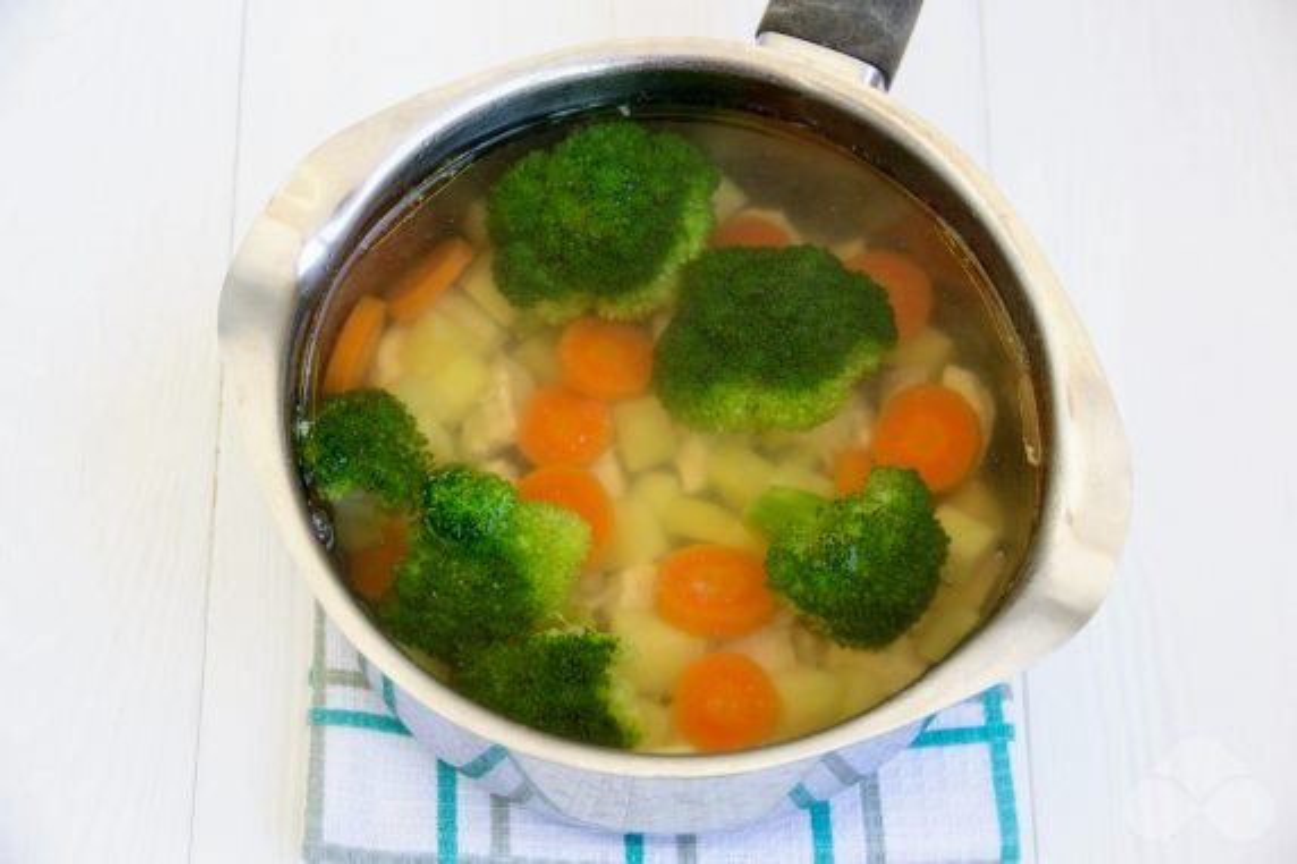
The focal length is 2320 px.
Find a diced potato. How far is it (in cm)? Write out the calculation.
Position in the image: (706, 524)
Opposite edges: (663, 511), (758, 540)
Apparent size = √((758 − 663)² + (540 − 511)²) = 99 px
True size ≈ 2.2 cm
Distance = focal length × true size / apparent size = 2320 × 2.2 / 99 = 51.6 cm
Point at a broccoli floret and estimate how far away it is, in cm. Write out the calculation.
Position in the image: (769, 339)
Opposite edges: (654, 375), (887, 302)
Apparent size = √((887 − 654)² + (375 − 302)²) = 244 px
True size ≈ 5.4 cm
Distance = focal length × true size / apparent size = 2320 × 5.4 / 244 = 51.3 cm
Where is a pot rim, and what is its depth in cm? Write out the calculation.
Position in the image: (409, 128)
Opposite edges: (239, 257), (1123, 529)
Apparent size = √((1123 − 239)² + (529 − 257)²) = 925 px
True size ≈ 19.2 cm
Distance = focal length × true size / apparent size = 2320 × 19.2 / 925 = 48.2 cm
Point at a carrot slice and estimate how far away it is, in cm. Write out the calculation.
Position in the image: (713, 590)
Opposite edges: (658, 581), (774, 599)
Apparent size = √((774 − 658)² + (599 − 581)²) = 117 px
True size ≈ 2.6 cm
Distance = focal length × true size / apparent size = 2320 × 2.6 / 117 = 51.6 cm
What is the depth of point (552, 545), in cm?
49.7
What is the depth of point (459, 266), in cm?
53.0
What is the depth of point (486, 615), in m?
0.490
